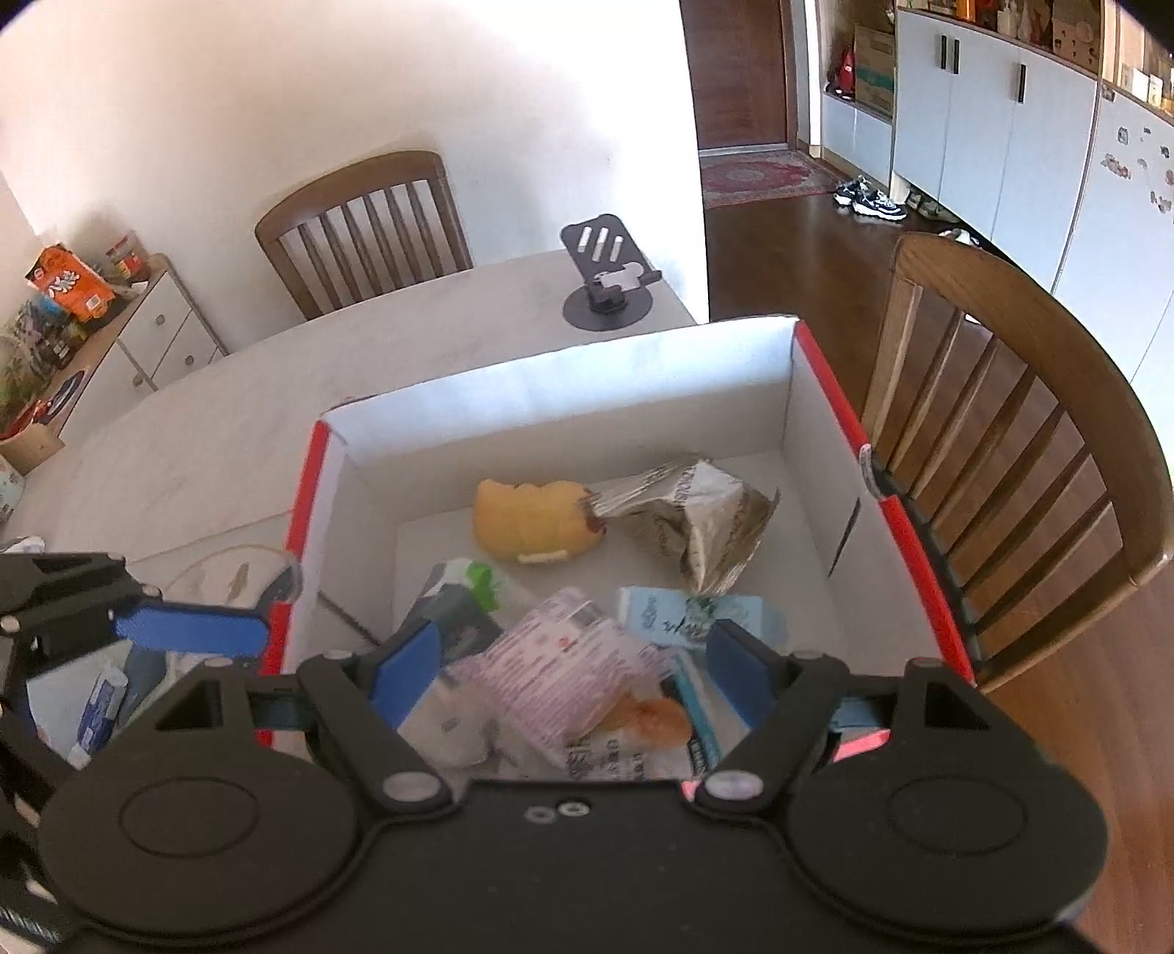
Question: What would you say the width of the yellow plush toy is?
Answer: It's about 4.3 cm across.

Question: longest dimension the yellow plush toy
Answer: My estimate is 7.3 cm.

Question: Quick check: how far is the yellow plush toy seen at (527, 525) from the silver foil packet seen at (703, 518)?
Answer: Straight line: 9.7 cm.

